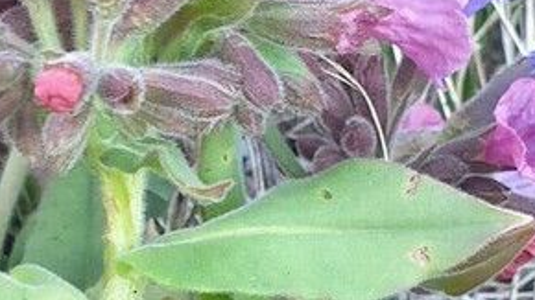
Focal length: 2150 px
What's the range from the camera to the hairy green leaf @ <334, 238> (centimeters)? Round it. Return JSON. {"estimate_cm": 28}
